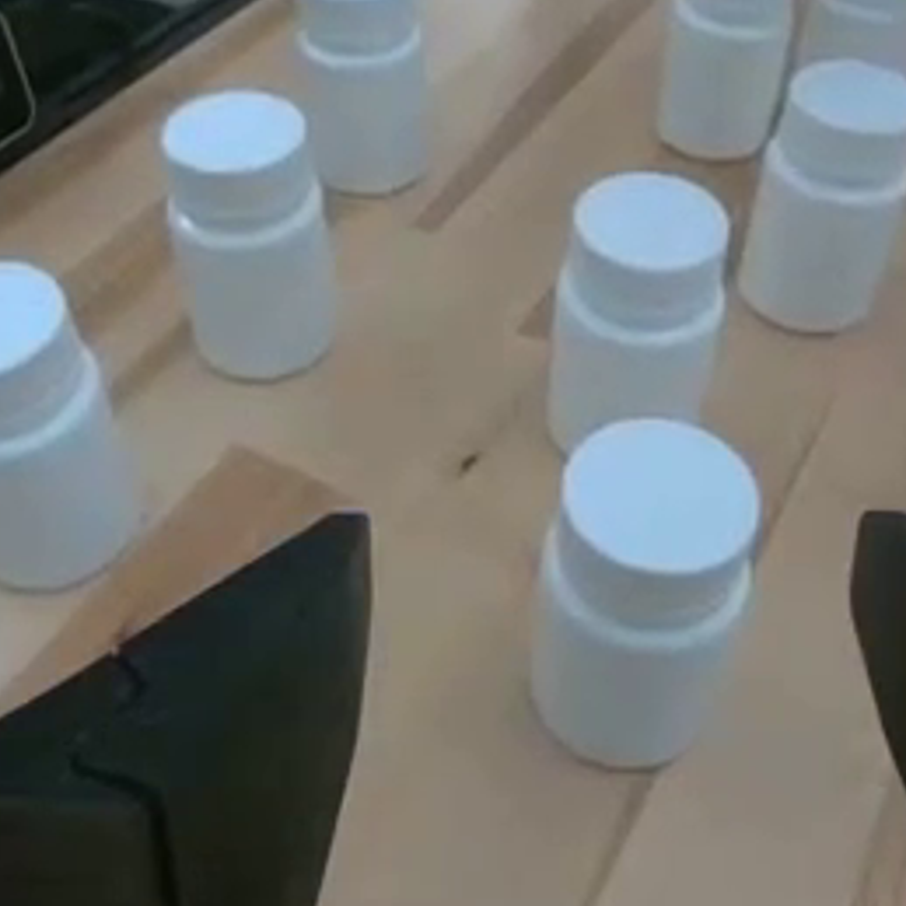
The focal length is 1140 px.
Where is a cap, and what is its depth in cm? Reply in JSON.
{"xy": [655, 491], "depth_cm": 20.3}
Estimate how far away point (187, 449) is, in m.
0.298
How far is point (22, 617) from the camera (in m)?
0.262
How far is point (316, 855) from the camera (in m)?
0.087
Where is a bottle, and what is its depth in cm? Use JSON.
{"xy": [8, 421], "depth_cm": 22.9}
